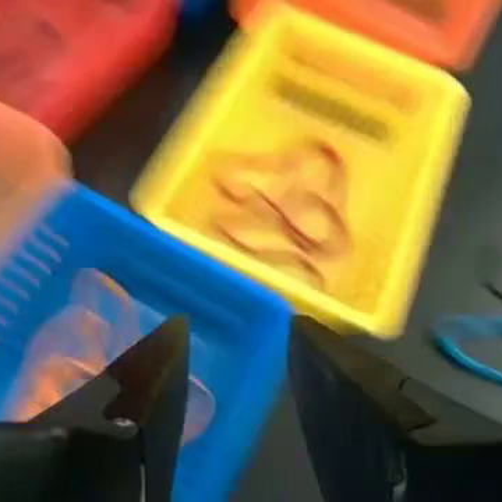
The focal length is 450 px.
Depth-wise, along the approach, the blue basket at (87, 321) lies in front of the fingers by 10 centimetres.
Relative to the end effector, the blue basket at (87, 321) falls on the left.
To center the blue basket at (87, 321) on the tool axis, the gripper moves 6 centimetres to the left and 5 centimetres down.
